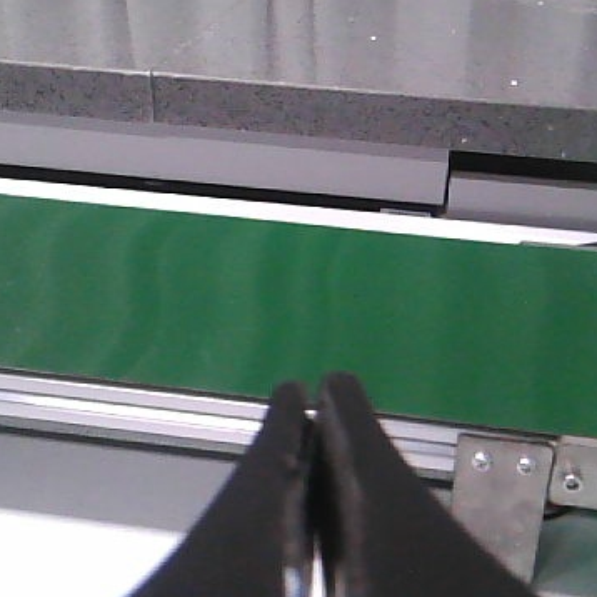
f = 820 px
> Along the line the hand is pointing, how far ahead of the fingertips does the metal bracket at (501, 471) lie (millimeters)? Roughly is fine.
I'd say 151 millimetres.
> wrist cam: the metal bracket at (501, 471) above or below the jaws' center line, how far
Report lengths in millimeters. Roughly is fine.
121 millimetres down in the wrist view.
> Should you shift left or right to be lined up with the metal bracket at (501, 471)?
The answer is right.
